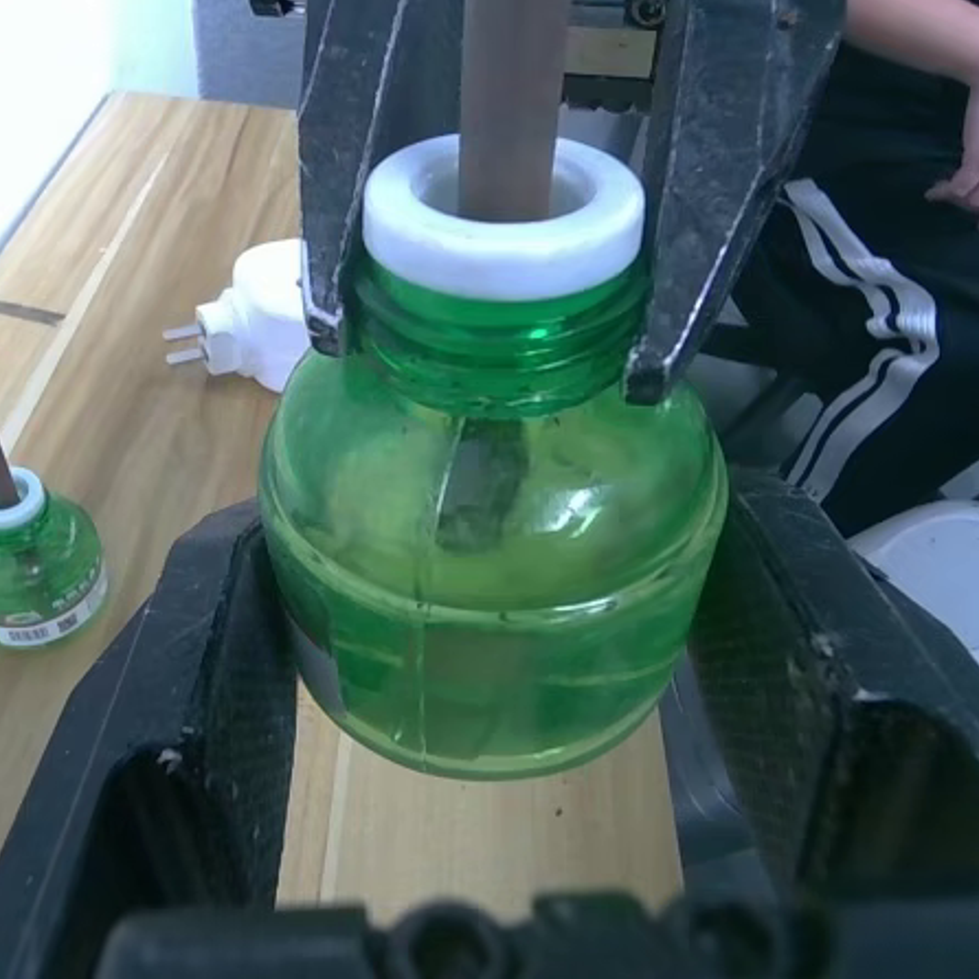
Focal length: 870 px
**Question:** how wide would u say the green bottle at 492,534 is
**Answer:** I'd estimate 0.04m.

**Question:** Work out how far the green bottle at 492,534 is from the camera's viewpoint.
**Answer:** Its depth is about 0.07m.

